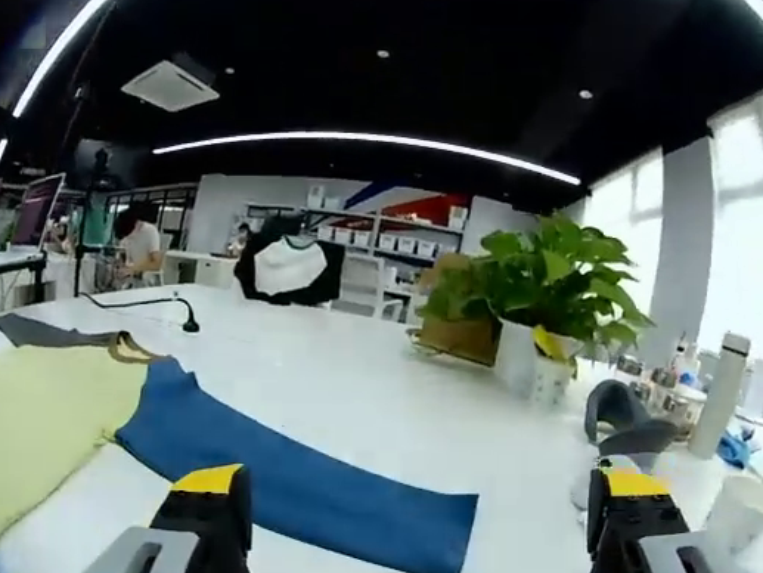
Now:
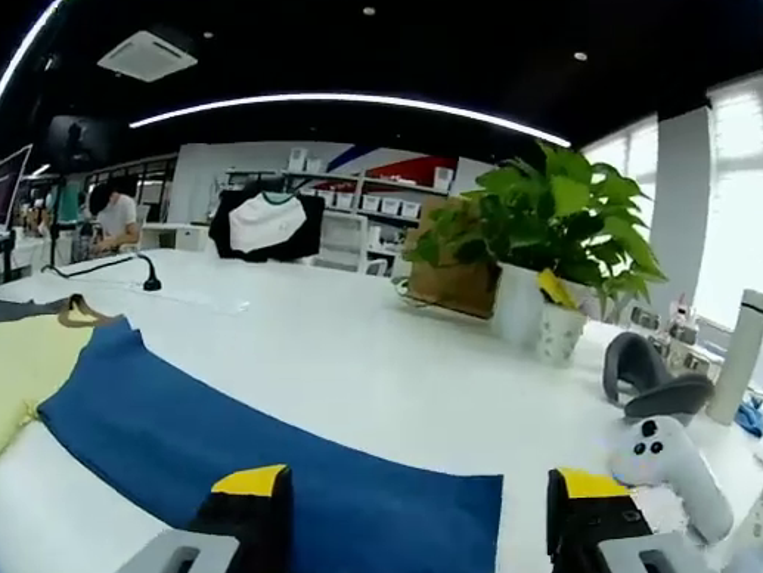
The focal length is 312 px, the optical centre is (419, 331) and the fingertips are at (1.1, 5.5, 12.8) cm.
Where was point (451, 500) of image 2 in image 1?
[439, 508]
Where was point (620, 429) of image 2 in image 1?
[589, 464]
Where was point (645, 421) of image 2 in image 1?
[602, 460]
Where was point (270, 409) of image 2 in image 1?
[312, 442]
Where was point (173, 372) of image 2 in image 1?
[228, 411]
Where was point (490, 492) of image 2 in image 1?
[468, 505]
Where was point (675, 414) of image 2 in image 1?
[638, 453]
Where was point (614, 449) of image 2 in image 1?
[577, 480]
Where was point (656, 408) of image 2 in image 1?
[621, 447]
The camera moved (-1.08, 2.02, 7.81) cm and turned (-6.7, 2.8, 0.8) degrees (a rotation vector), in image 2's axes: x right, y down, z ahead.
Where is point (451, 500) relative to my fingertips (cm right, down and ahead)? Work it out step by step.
Match in image 1: (439, 508)
Lens distortion: too large to triangulate
Depth by eye ≈ 15.1 cm
Right of the camera ≈ 1.7 cm
Down from the camera ≈ 9.2 cm
From the fingertips = (right, down, depth) - fingertips = (1.7, 9.2, 15.1) - (1.1, 5.5, 12.8) = (0.6, 3.7, 2.3) cm
Between the fingers? no
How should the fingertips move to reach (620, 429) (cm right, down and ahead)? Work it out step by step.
Match in image 1: (589, 464)
Lens distortion: too large to triangulate
Depth by eye ≈ 26.7 cm
Right of the camera ≈ 21.1 cm
Down from the camera ≈ 10.3 cm
From the fingertips = (right, down, depth) - fingertips = (21.1, 10.3, 26.7) - (1.1, 5.5, 12.8) = (20.0, 4.8, 13.9) cm
Between the fingers? no
